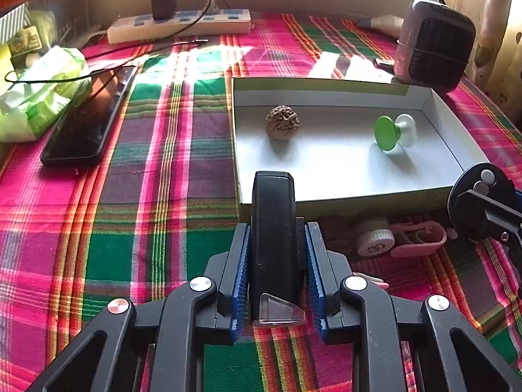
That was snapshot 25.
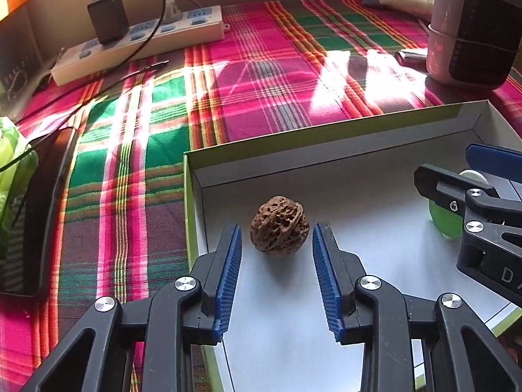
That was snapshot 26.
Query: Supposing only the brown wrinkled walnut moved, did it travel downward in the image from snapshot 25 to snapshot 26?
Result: yes
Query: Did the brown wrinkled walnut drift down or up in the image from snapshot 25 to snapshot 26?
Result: down
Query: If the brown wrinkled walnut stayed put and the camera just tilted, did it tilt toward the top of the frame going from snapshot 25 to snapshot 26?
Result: yes
